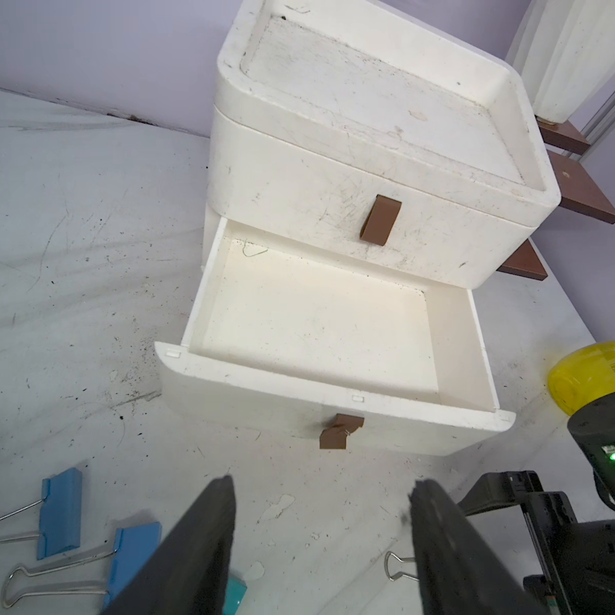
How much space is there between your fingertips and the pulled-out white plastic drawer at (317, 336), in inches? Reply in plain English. The Euclidean distance from the gripper fingertips to the pulled-out white plastic drawer at (317, 336) is 9.3 inches.
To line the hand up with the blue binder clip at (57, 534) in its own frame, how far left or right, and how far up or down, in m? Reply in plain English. In the tool frame, pointing the fingers straight at the blue binder clip at (57, 534) calls for a shift of 0.198 metres to the left and 0.167 metres down.
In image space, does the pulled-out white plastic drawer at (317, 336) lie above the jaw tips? Yes.
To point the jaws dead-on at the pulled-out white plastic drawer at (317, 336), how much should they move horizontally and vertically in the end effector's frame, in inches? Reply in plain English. In the gripper frame, pointing the fingers straight at the pulled-out white plastic drawer at (317, 336) calls for a shift of 0.4 inches to the left and 3.5 inches down.
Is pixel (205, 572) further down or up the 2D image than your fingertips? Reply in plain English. In the 2D image, pixel (205, 572) appears further down.
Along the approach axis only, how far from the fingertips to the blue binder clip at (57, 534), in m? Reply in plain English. The gripper's remaining advance to be level with the blue binder clip at (57, 534) is 0.090 metres.
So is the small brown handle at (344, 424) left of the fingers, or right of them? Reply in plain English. Measured against the claw, the small brown handle at (344, 424) lies right.
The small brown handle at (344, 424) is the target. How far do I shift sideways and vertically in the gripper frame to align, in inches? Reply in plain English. The alignment correction needed for the small brown handle at (344, 424) in the gripper's frame is 0.4 inches to the right and 3.8 inches down.
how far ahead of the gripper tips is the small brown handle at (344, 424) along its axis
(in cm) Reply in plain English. Projected onto the approach axis, the distance from the fingertips to the small brown handle at (344, 424) comes to 12.1 centimetres.
